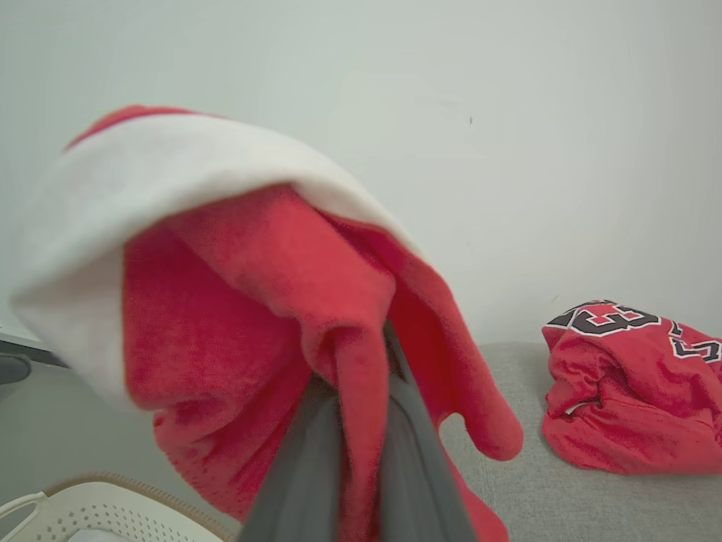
Is the spot at <408, 133> further away from the camera than the spot at <6, 201>?
no
Need depth of the spot at <649, 434> from the camera. (Unit: cm)
25.4
How far apart, point to point, are the spot at <474, 174> and the spot at <408, 133>? (Unit: cm)
11.1
distance camera the spot at <474, 174>
(Unit: cm)
53.1
How much depth separates the spot at <373, 122> from the spot at <77, 423>? (Unit: cm)
16.8
Compute the depth of the spot at <47, 459> in camera coordinates. (Unit: cm)
61.6
Could you tell me how far apart the spot at <649, 434> and the spot at <47, 459> really are? (Unit: cm)
89.5
